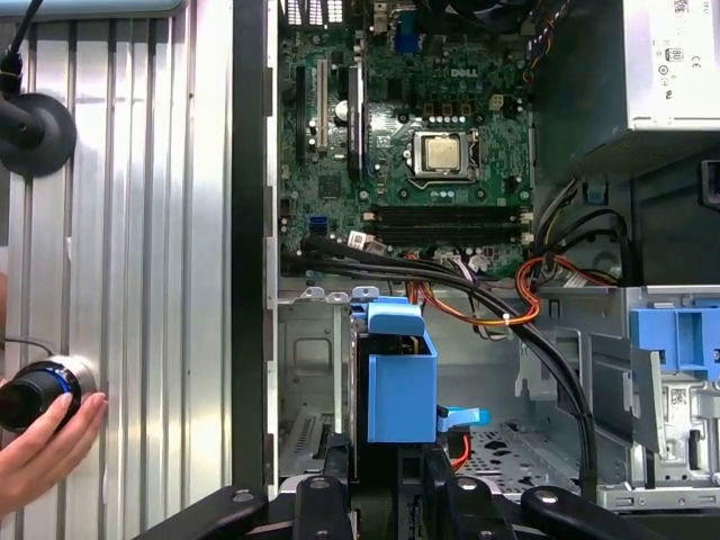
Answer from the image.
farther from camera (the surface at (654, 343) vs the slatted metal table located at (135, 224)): The slatted metal table located at (135, 224)
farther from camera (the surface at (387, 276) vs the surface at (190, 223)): The surface at (190, 223)
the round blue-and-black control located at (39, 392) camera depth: 38.7 centimetres
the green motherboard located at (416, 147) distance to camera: 42.7 centimetres
